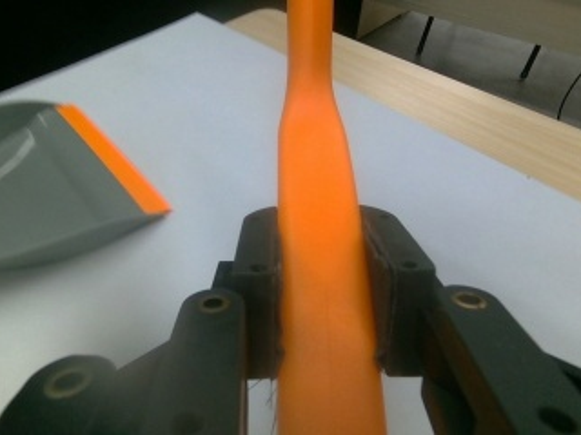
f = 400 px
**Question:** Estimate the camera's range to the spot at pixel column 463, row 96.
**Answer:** 34.7 cm

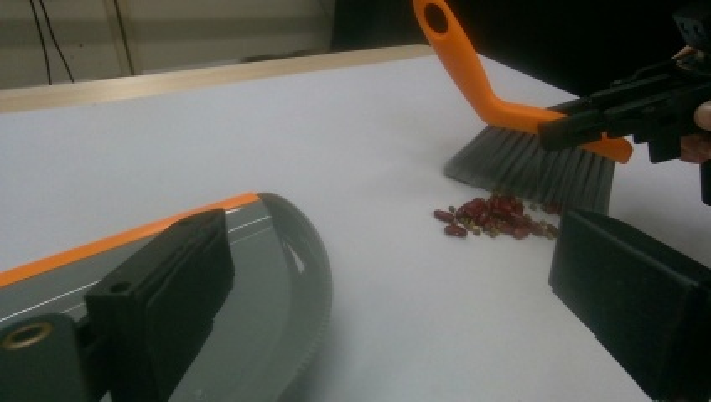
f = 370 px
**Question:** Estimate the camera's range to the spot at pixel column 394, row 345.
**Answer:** 19.4 cm

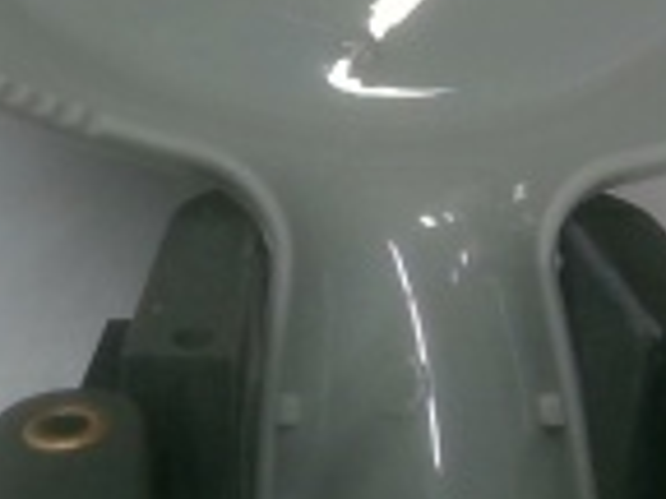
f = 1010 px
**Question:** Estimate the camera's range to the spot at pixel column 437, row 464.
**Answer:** 8.4 cm

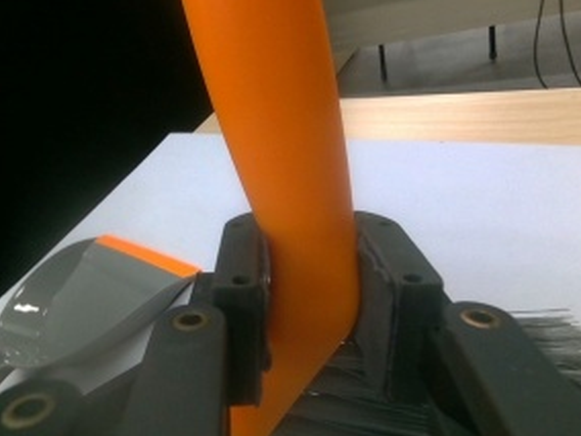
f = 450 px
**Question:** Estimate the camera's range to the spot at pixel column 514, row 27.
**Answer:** 162.1 cm

